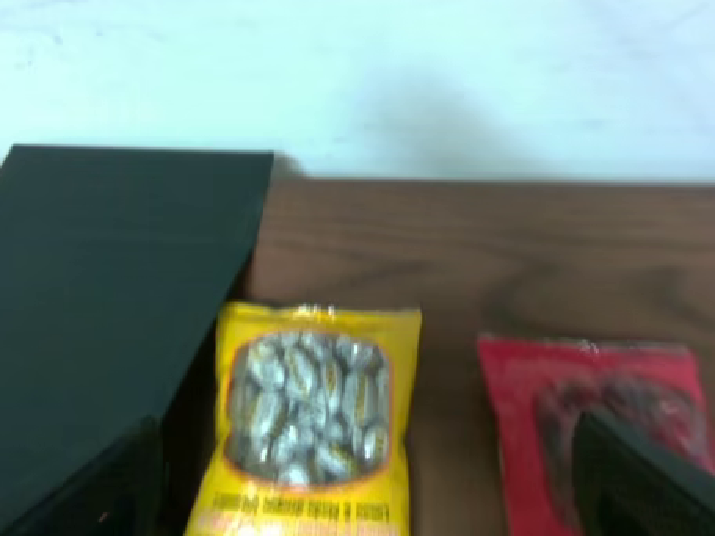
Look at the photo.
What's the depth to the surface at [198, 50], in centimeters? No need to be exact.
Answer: 31 cm
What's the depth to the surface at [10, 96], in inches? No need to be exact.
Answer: 14 in
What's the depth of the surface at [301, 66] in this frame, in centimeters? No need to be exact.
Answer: 32 cm
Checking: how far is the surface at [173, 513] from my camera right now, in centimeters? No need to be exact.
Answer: 24 cm
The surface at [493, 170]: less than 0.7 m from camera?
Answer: Yes
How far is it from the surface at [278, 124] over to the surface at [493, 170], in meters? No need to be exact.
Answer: 0.16 m
